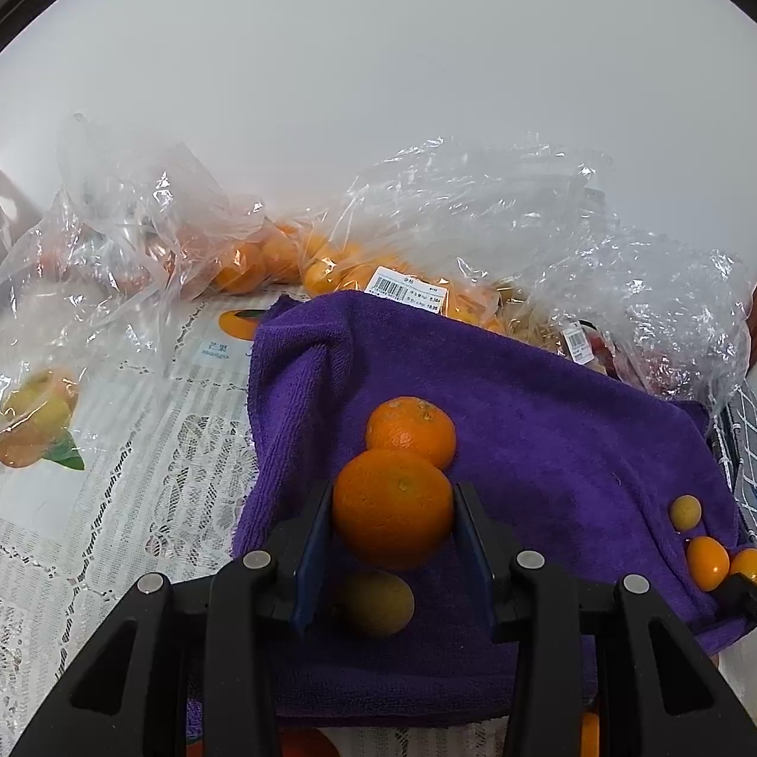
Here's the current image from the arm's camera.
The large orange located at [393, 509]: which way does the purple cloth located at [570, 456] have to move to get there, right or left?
left
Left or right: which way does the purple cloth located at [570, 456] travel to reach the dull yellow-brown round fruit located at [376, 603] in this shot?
left
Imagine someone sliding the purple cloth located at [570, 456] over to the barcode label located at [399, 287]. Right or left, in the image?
left
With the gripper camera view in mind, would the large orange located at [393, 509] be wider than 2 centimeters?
yes
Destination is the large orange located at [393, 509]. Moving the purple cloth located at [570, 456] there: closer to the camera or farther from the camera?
closer
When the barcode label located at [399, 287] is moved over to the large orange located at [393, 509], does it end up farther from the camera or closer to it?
closer
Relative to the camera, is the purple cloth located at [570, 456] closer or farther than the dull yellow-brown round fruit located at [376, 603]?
farther
